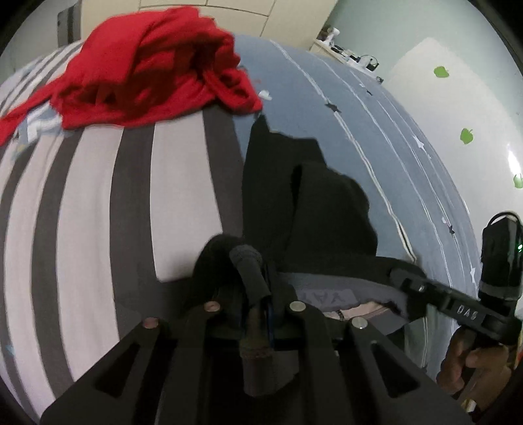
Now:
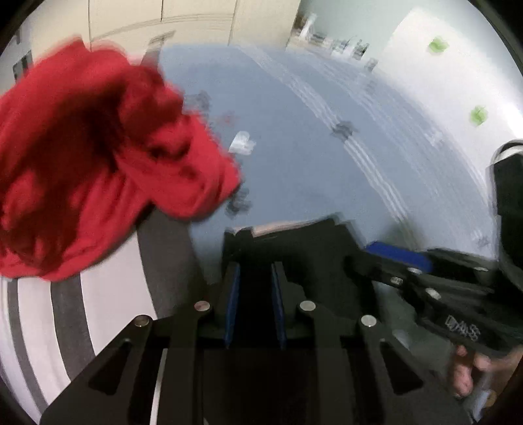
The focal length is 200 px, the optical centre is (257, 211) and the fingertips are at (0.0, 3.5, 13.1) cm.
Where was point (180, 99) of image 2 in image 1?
[240, 58]
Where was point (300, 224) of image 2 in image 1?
[294, 137]
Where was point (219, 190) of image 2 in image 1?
[252, 105]
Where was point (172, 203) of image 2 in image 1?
[228, 102]
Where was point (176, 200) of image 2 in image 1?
[230, 101]
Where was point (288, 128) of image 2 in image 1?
[296, 95]
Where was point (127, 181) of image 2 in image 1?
[205, 85]
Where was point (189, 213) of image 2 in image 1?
[235, 110]
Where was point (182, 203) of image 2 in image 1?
[233, 104]
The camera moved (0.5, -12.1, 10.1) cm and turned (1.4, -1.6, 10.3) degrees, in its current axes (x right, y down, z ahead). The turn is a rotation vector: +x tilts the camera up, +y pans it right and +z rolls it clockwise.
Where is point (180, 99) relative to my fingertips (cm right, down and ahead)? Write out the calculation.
Same point in image 1: (240, 58)
Lens distortion: too large to triangulate
Depth ~ 13.4 cm
Right of the camera ~ -6.2 cm
Down from the camera ~ -9.0 cm
From the fingertips = (right, down, depth) - fingertips = (-6.2, -9.0, 13.4) - (0.0, 3.5, 13.1) = (-6.2, -12.5, 0.3) cm
Would closing now pinch that exact spot? no
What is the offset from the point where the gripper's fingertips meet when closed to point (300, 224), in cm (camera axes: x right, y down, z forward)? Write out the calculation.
Same point in image 1: (294, 137)
Lens distortion: too large to triangulate
Depth ~ 17.0 cm
Right of the camera = (x - centre x) * depth / focal length = (300 - 257) * 17.0 / 200 = 3.7 cm
Down from the camera = (y - centre y) * depth / focal length = (224 - 211) * 17.0 / 200 = 1.1 cm
From the fingertips = (right, down, depth) - fingertips = (3.7, 1.1, 17.0) - (0.0, 3.5, 13.1) = (3.7, -2.4, 3.9) cm
Would closing now pinch that exact spot? no
